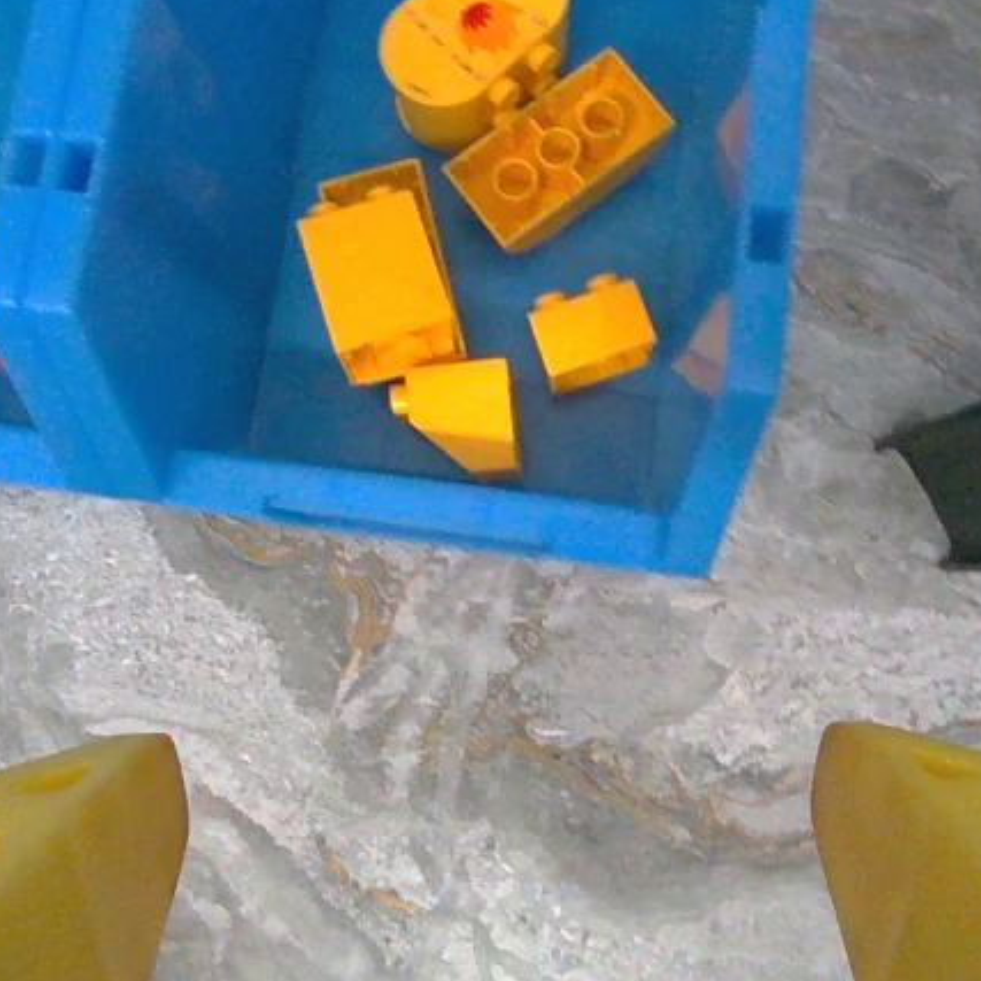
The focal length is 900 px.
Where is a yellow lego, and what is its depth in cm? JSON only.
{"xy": [582, 143], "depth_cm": 27.3}
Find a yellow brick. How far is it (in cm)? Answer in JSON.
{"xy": [591, 338], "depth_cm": 25.0}
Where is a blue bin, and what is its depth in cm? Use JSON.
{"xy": [136, 63], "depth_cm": 19.3}
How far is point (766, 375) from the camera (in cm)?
16.8
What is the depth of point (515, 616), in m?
0.275
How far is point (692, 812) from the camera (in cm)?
26.3
